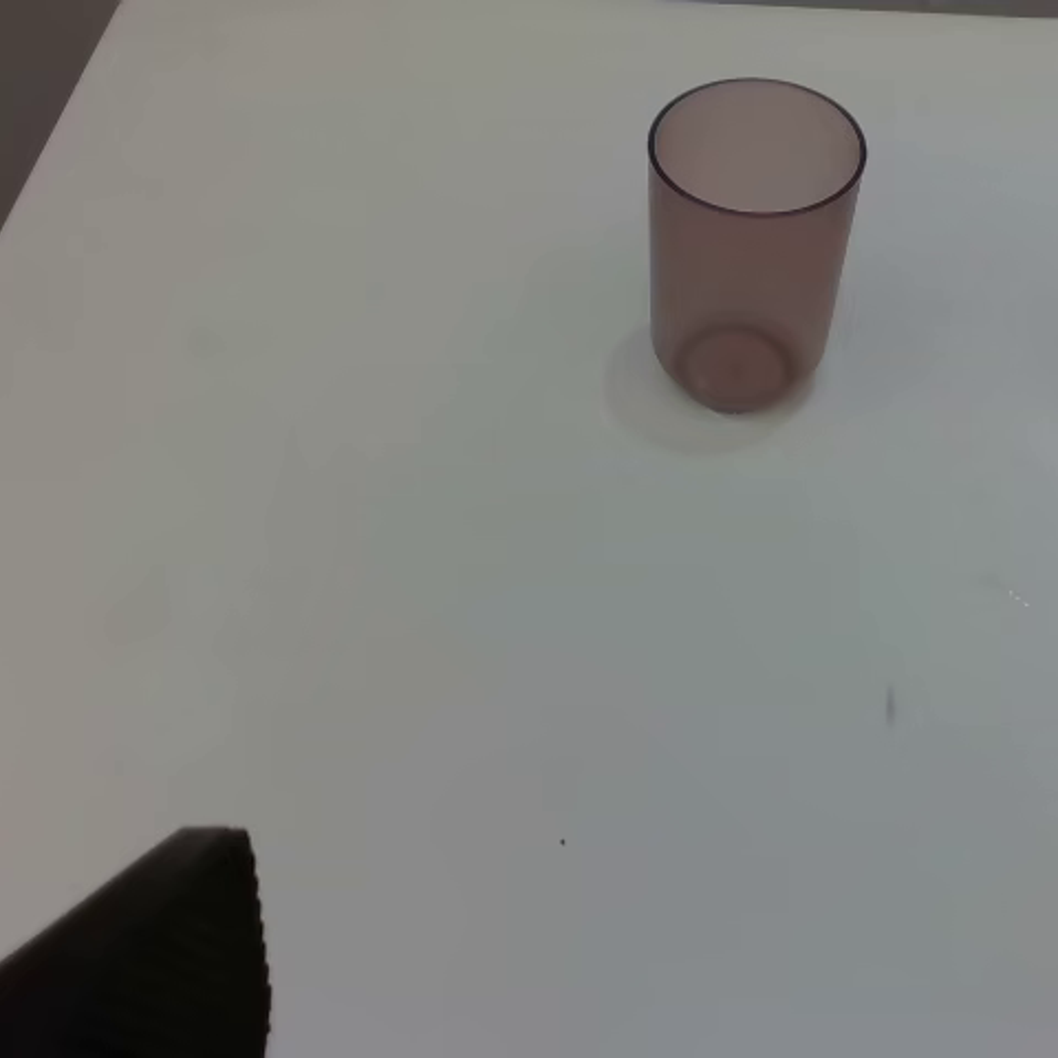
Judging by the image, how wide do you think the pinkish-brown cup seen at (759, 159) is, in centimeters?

5.9 cm or so.

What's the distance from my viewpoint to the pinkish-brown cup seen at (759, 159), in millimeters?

Roughly 433 mm.

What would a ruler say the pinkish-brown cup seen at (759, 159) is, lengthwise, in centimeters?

Somewhere around 10.5 cm.

